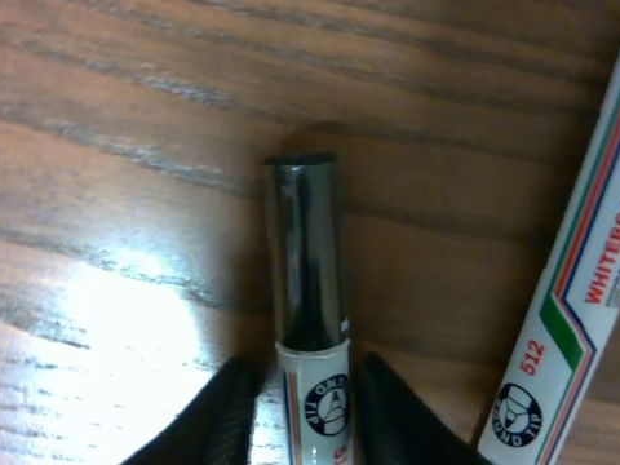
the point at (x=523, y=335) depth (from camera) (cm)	9.2
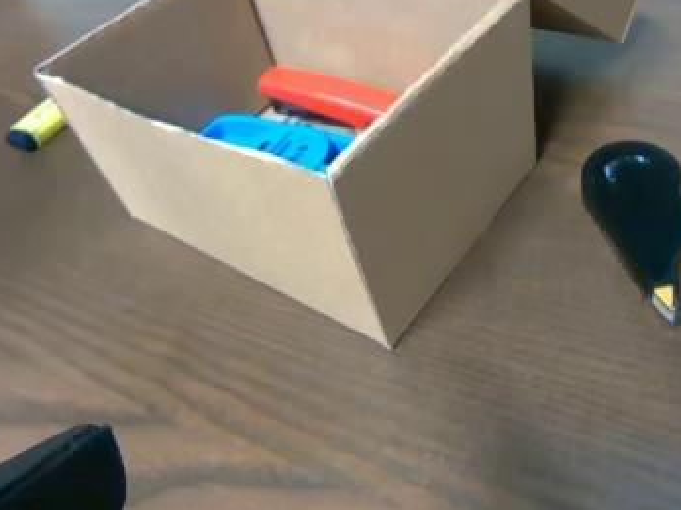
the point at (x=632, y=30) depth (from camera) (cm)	39.0
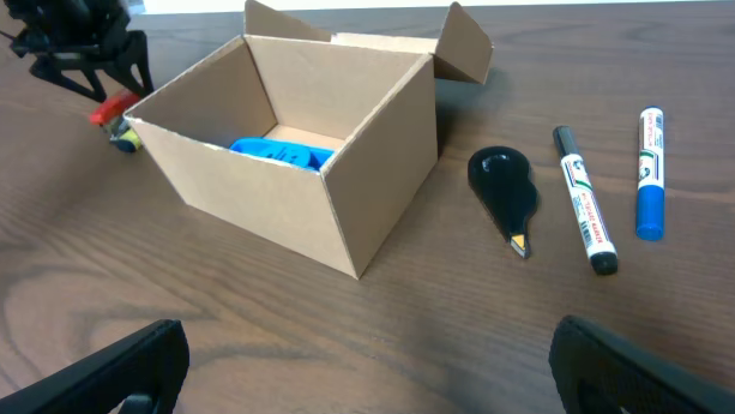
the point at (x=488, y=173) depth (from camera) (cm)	29.6
